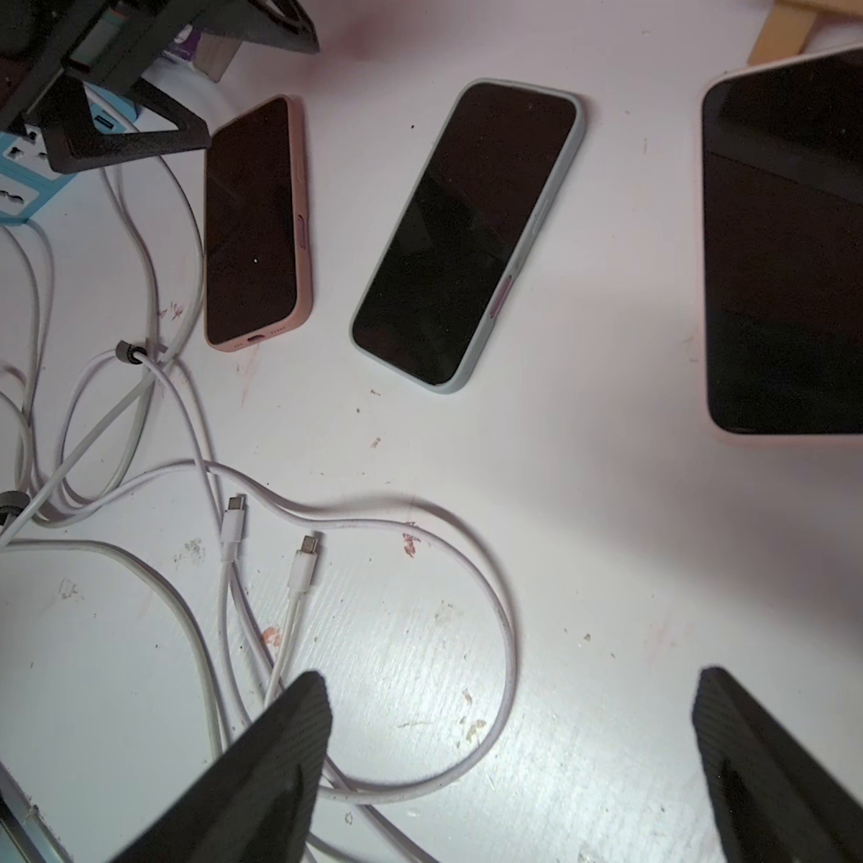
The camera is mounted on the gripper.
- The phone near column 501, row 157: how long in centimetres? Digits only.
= 15.2
